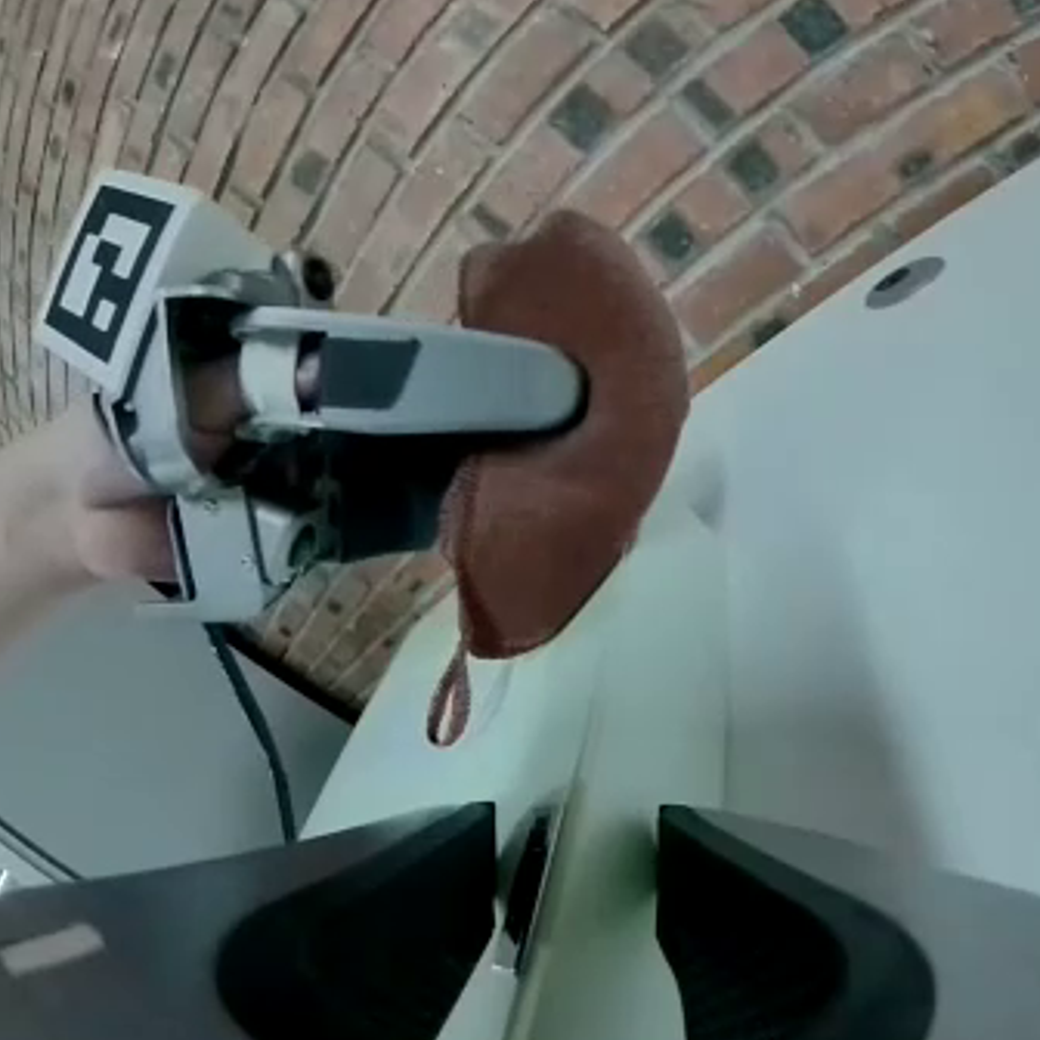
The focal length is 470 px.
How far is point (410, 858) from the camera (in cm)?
6.9
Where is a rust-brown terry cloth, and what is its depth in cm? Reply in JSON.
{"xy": [543, 518], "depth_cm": 15.1}
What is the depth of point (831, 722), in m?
0.13
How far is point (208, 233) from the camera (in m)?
0.10
